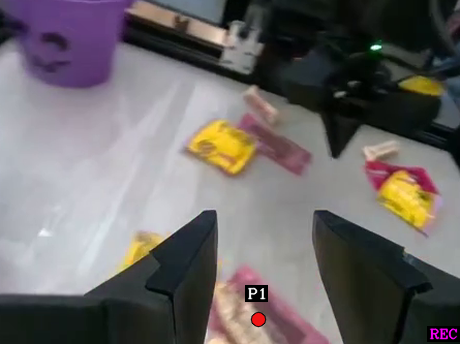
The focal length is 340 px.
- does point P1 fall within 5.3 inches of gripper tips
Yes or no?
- no
